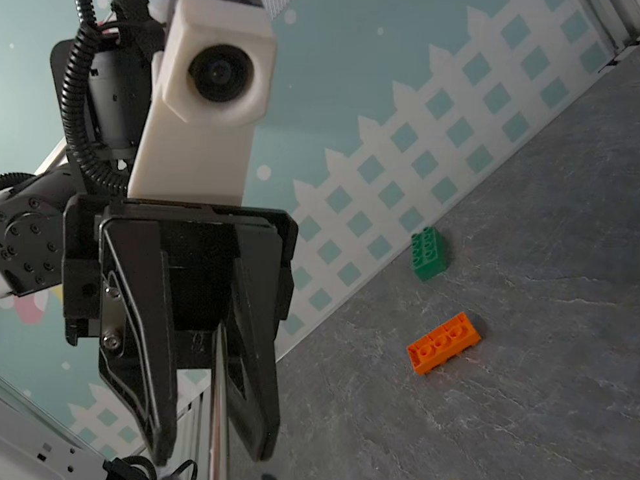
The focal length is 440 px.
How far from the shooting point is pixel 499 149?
70.4cm

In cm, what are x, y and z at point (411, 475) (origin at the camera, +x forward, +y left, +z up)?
(38.1, -7.1, -18.3)

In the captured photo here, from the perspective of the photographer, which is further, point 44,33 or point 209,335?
point 44,33

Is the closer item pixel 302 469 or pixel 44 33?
pixel 302 469

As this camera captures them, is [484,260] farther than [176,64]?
Yes

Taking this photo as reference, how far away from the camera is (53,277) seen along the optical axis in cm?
23.9

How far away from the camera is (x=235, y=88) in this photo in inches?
5.96

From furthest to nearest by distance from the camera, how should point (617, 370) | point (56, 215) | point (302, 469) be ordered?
point (302, 469)
point (617, 370)
point (56, 215)

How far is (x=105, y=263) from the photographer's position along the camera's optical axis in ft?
0.487

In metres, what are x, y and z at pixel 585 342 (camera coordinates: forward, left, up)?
(0.375, -0.190, -0.072)

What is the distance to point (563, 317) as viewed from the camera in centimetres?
40.3

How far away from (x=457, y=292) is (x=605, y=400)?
17.9 cm

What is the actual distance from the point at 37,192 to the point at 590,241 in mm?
447

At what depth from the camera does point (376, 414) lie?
452mm

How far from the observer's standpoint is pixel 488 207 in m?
0.574

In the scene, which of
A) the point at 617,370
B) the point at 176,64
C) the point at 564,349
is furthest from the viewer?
the point at 564,349

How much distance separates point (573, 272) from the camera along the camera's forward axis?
42.9 centimetres

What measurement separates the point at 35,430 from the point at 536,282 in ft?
1.580

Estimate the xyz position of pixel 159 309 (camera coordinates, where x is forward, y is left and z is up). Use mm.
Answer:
(133, 52, -21)

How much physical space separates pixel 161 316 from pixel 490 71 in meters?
0.645

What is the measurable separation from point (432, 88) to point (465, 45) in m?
0.062

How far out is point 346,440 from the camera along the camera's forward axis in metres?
0.451

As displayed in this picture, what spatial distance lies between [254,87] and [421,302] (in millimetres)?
417
